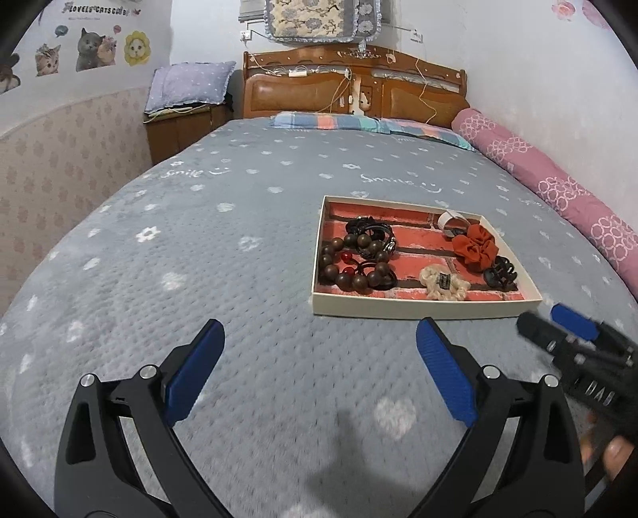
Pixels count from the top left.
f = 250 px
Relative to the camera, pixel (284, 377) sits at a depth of 20.4 cm.
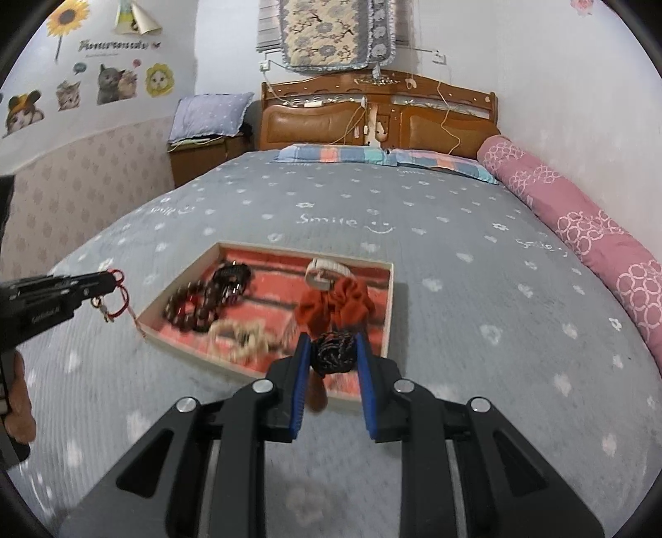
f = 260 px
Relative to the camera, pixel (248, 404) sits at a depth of 6.5 cm.
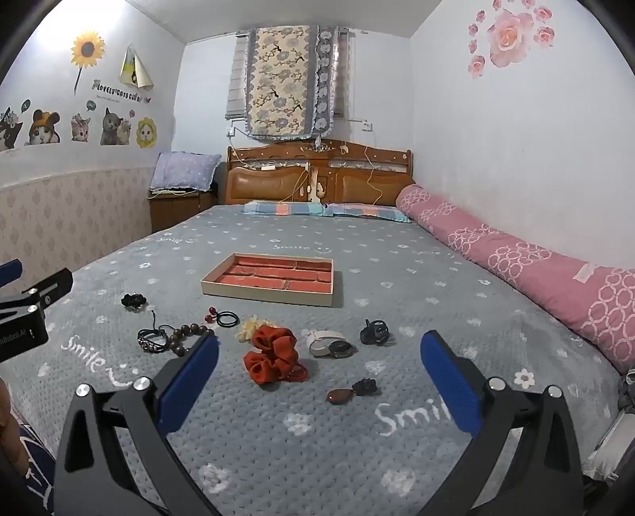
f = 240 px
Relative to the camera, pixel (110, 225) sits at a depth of 139.1 cm.
